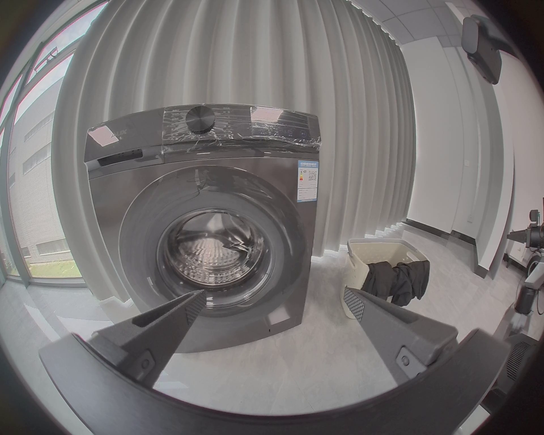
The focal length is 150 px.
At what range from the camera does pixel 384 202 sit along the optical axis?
138.6 centimetres

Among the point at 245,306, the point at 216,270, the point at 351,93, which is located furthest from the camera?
the point at 351,93

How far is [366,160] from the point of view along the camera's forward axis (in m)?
1.096

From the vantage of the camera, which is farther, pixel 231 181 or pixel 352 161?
pixel 352 161

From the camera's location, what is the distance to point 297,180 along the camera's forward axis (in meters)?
0.370

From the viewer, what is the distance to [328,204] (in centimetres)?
99.3

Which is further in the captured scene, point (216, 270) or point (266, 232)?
point (216, 270)

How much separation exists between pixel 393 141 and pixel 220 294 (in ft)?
6.393

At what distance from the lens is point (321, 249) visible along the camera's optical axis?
111.7 centimetres

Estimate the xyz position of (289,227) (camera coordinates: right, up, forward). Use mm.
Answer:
(43, -25, 359)

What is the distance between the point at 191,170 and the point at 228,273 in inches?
13.90

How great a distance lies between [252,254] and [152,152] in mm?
380

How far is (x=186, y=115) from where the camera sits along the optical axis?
0.783 ft

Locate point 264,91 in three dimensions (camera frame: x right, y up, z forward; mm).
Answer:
(-37, 665, 627)

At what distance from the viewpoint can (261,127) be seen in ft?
0.968

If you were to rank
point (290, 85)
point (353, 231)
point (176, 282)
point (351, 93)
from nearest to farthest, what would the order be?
point (176, 282) → point (290, 85) → point (351, 93) → point (353, 231)

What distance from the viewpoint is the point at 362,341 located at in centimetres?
47.5

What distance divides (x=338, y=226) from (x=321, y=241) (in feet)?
0.656

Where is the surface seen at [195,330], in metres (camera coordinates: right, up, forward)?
(-0.266, -0.393, 0.396)

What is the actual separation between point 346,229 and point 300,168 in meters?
1.086

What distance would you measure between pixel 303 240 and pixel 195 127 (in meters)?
0.358

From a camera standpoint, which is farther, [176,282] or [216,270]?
[216,270]

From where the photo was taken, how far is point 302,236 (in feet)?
1.231
